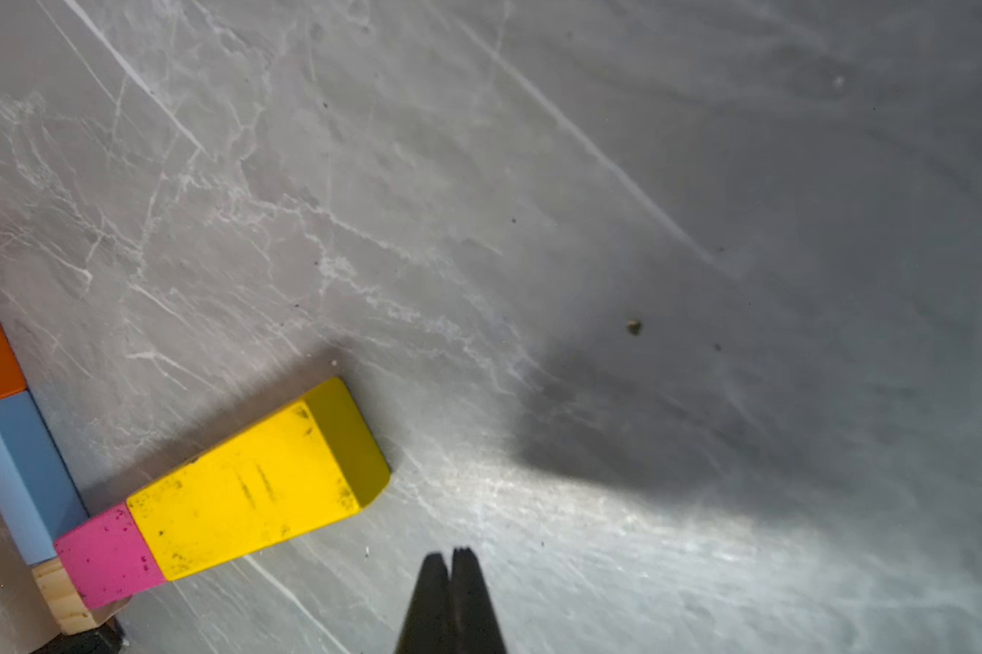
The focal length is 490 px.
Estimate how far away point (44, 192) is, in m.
0.165
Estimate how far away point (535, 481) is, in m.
0.112
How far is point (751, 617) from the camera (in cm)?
9.9
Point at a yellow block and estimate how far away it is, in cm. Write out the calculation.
Position in the image: (299, 469)
Opposite edges: (231, 438), (286, 538)
Apparent span = sqrt((286 - 231)^2 + (538 - 438)^2) = 114 px
Real span: about 2.9 cm
Depth = focal length * real span / apparent span = 490 * 2.9 / 114 = 12.5 cm
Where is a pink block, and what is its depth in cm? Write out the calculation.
Position in the image: (104, 552)
Opposite edges: (86, 520), (127, 596)
Apparent span = sqrt((127 - 86)^2 + (596 - 520)^2) = 86 px
Real span: about 2.8 cm
Depth = focal length * real span / apparent span = 490 * 2.8 / 86 = 16.0 cm
